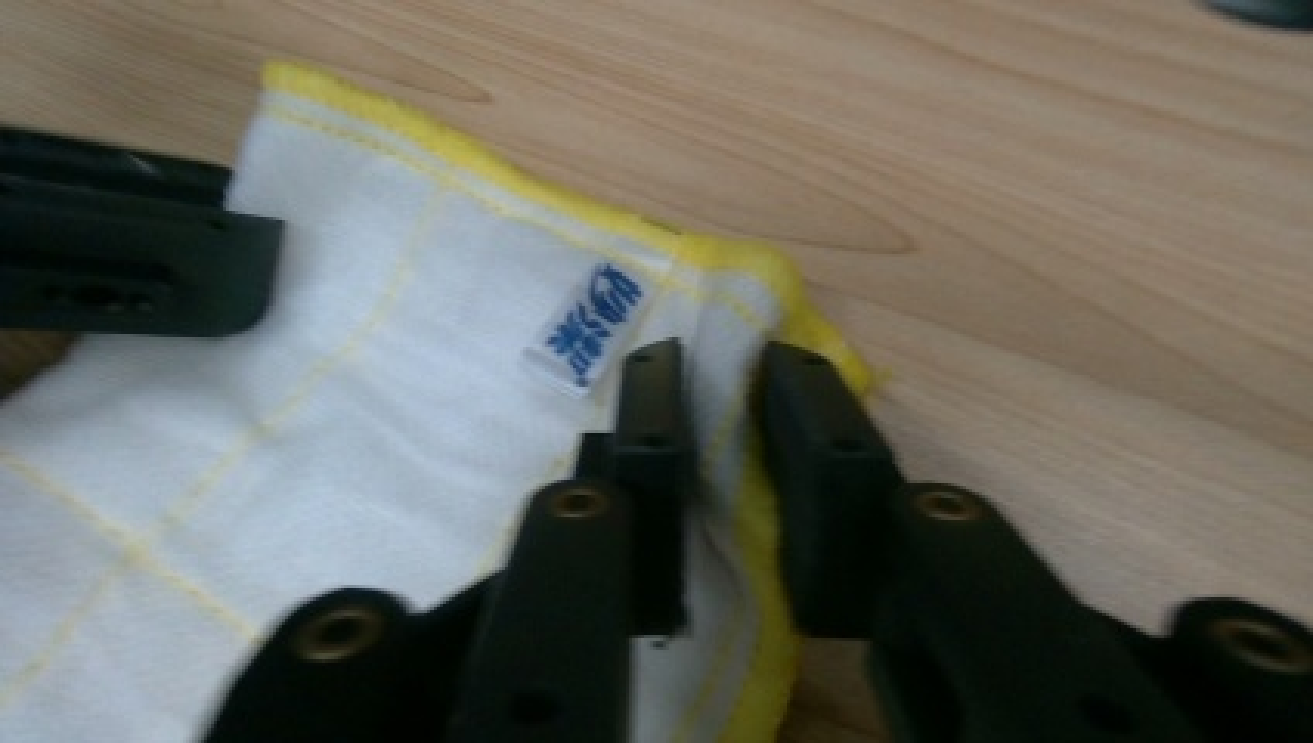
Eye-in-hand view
**If a spotlight crossed the photo starting at the left edge, would it light the cloth at (301, 456) before or after lighting the centre?**
Before

**To tow the cloth at (301, 456) toward the nearer side edge of the picture, do you pull it left?**
Yes

